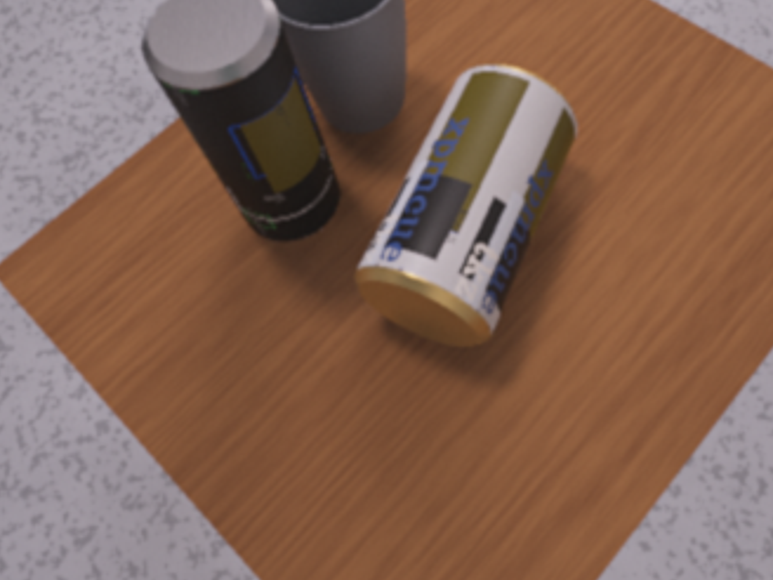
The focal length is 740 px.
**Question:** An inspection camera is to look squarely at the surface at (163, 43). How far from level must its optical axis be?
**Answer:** 89°.

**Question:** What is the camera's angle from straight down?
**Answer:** 24°.

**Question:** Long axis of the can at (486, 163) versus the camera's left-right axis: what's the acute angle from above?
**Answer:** 64°.

